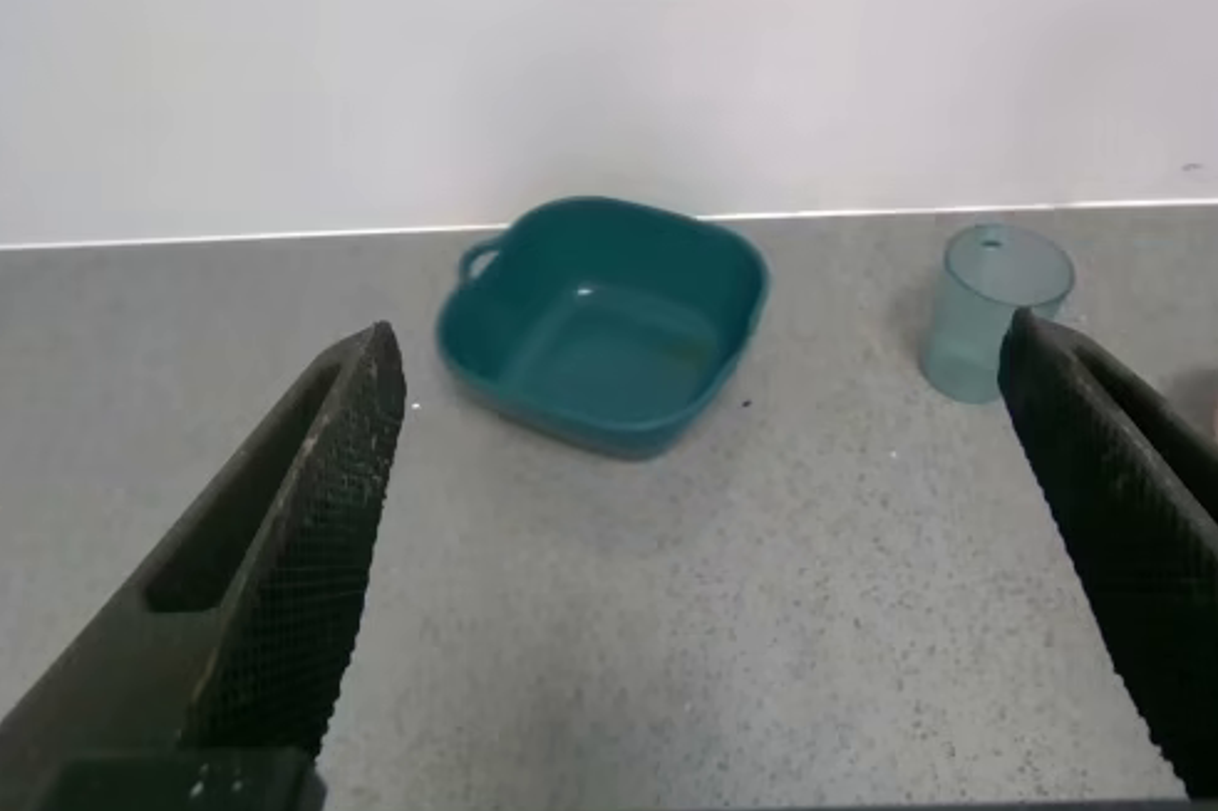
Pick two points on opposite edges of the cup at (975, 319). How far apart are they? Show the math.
True span ≈ 12.8 cm
Edge pixels: (935, 385), (1031, 232)
Span in pixels = √((1031 − 935)² + (385 − 232)²) = 181 px
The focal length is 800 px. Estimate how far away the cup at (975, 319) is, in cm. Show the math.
Depth = focal length × true span ÷ span in pixels = 800 × 12.8 ÷ 181 = 56.6 cm
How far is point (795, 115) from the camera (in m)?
0.69
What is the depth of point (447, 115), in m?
0.68
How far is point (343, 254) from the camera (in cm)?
74.2
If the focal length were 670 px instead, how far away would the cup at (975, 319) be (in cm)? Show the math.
Depth = focal length × true span ÷ span in pixels = 670 × 12.8 ÷ 181 = 47.4 cm
